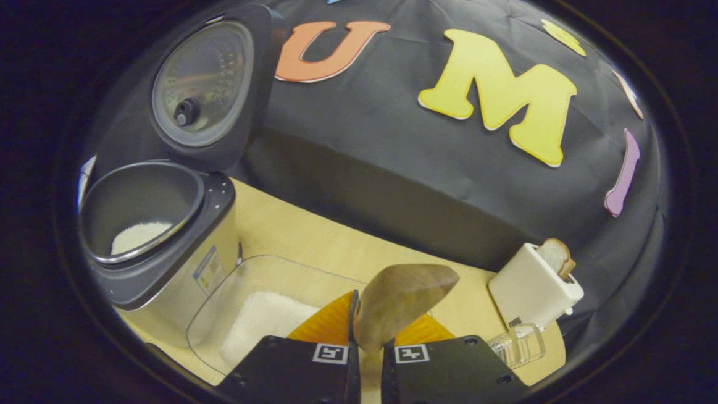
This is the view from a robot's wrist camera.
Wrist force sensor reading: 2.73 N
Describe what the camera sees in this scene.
A gripper holds a wooden utensil over a light wooden table. On the table are an open rice cooker, a clear container of white grains or powder, and a white toaster with bread in it. Behind them hangs dark fabric decorated with colourful letters.
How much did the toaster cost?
The photo doesn't show what the toaster cost.
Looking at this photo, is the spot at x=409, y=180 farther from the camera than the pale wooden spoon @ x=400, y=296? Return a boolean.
true
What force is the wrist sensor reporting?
2.73 N
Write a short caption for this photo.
A robot gripper holds a wooden utensil at a table with kitchen items.
